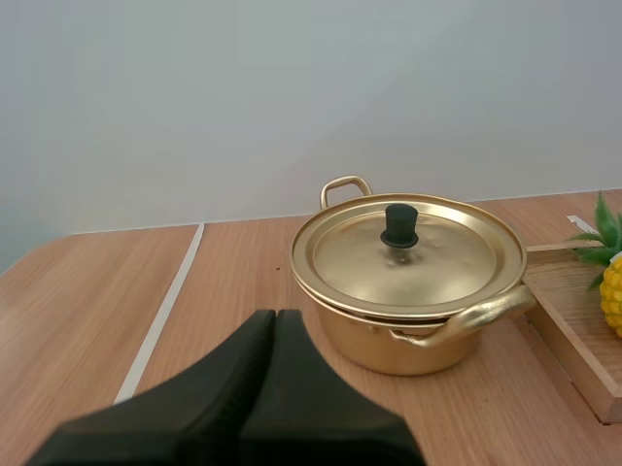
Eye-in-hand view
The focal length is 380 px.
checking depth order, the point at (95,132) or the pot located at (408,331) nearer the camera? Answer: pot located at (408,331)
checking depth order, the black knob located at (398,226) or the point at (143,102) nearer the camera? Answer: black knob located at (398,226)
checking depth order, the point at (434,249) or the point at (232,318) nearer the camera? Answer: point at (434,249)
